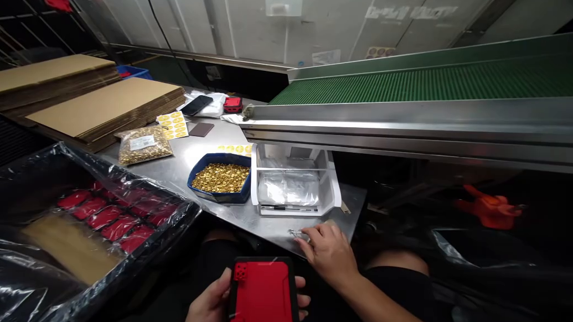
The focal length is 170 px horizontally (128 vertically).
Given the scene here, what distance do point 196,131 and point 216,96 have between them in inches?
10.42

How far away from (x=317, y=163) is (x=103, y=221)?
706 mm

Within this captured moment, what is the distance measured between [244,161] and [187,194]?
0.204m

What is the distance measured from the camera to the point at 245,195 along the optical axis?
41.8 cm

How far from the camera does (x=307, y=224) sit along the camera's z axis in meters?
0.434

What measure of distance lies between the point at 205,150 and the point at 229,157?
0.169m

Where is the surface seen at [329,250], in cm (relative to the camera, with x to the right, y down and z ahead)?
(7.5, 21.1, 30.5)

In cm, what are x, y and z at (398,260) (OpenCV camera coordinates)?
(25.5, 30.8, 41.8)

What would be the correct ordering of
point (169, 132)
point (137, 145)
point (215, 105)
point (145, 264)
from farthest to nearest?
point (215, 105) → point (169, 132) → point (137, 145) → point (145, 264)

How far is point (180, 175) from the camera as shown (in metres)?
0.505

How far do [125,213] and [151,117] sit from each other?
20.34 inches

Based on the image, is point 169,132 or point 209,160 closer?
point 209,160

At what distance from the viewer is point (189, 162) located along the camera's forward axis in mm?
549

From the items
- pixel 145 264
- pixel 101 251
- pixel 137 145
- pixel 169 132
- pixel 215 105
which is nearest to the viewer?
pixel 145 264

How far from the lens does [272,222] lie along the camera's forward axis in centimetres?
42.7

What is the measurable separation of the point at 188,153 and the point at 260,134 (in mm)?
317

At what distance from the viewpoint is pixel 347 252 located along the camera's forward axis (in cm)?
31.2

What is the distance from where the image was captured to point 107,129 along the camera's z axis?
0.552 meters

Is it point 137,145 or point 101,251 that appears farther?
point 137,145

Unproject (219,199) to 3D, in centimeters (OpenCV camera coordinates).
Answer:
(-17.8, 13.6, 42.3)

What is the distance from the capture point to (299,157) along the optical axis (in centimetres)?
57.8

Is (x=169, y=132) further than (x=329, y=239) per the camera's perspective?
Yes

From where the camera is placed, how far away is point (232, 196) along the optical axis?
0.405 meters
